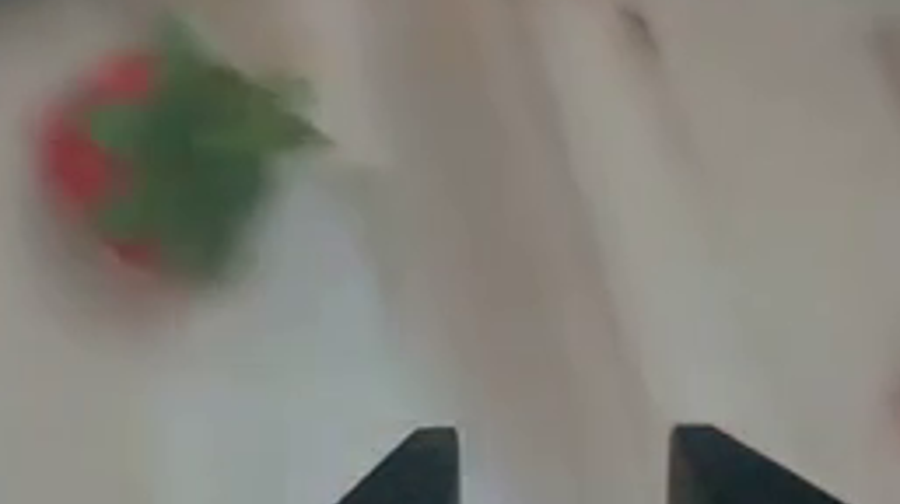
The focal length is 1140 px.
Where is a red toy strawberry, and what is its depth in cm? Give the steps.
Position in the image: (169, 131)
Edges: (101, 240), (228, 68)
Span in pixels = √((228 - 101)² + (240 - 68)²) = 214 px
Real span ≈ 3.0 cm
Depth = focal length · real span / span in pixels = 1140 · 3.0 / 214 = 16.0 cm
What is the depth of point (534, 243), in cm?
19.8
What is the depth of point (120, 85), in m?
0.162
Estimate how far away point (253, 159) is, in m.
0.168
